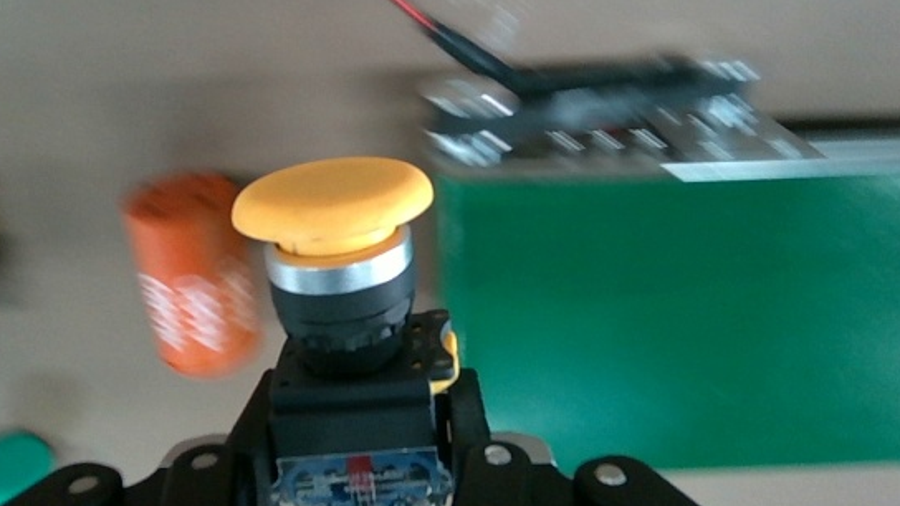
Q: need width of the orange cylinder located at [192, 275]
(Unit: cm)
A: It measures about 4.6 cm.
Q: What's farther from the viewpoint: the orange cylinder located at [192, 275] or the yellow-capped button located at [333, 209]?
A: That's the orange cylinder.
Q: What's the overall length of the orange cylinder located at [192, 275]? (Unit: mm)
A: Estimated 90 mm.
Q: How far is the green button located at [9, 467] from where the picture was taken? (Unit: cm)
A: About 33.3 cm.
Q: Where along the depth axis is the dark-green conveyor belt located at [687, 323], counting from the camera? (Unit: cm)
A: Roughly 24.4 cm from the viewpoint.
